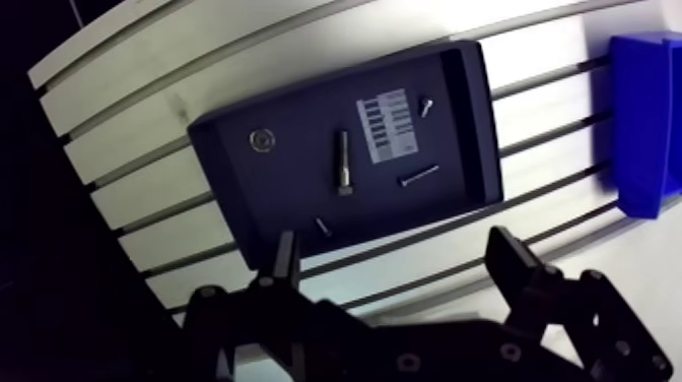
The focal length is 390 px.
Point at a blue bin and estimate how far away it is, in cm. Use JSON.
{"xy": [644, 52], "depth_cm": 21.1}
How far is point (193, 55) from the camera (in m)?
0.26
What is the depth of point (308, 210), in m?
0.31
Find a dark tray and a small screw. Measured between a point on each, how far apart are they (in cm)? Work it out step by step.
Dark tray: at (273, 186), depth: about 30.0 cm
Small screw: at (427, 103), depth: about 26.8 cm
Difference across the image: about 12.8 cm
Depth difference = 30.0 - 26.8 = 3.2 cm
Total distance = sqrt(difference across the image^2 + depth difference^2) = sqrt(12.8^2 + 3.2^2) = 13.2 cm
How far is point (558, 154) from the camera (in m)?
0.30
